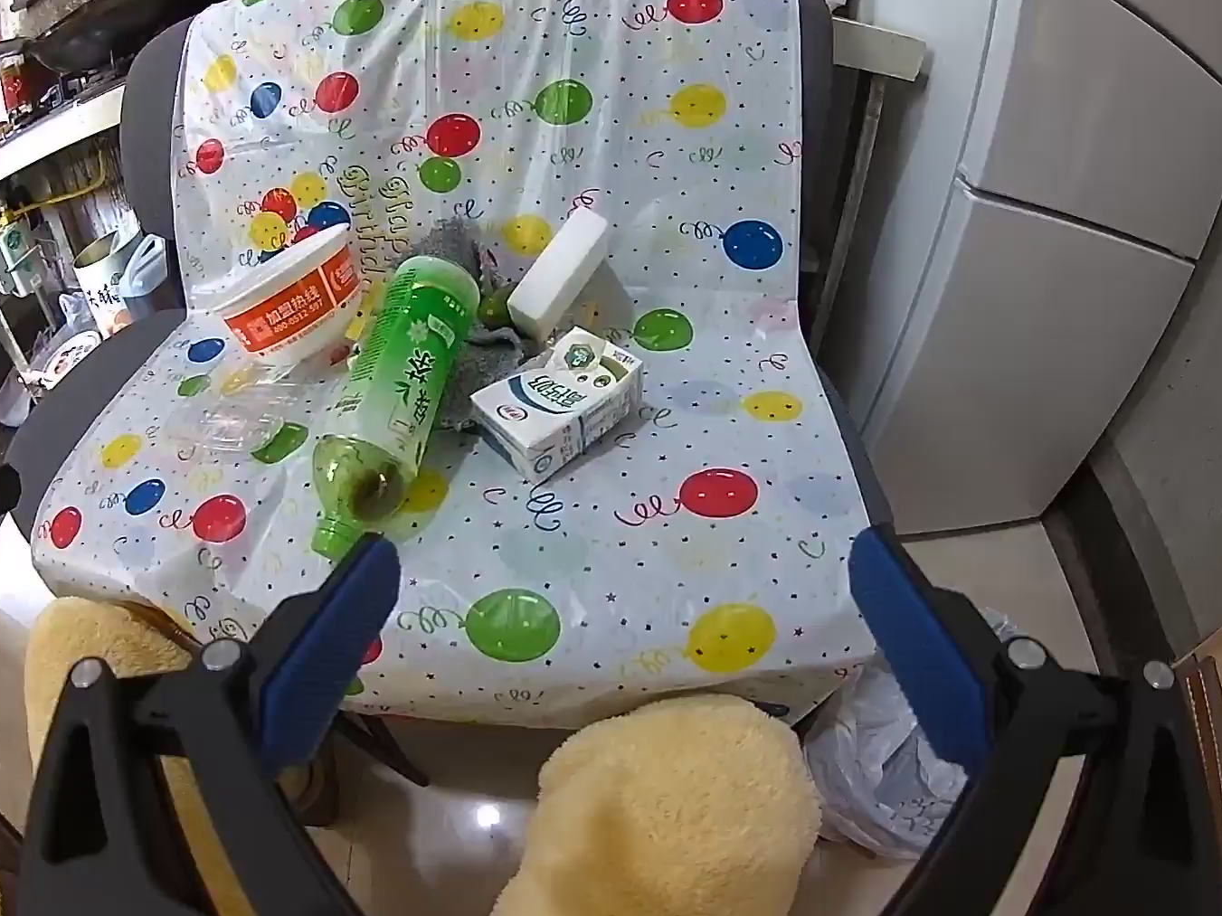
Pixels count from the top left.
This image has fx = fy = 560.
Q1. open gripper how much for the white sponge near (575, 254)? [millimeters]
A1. 43

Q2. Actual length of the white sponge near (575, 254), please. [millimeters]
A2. 112

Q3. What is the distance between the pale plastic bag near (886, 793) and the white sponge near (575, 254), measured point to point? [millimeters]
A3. 550

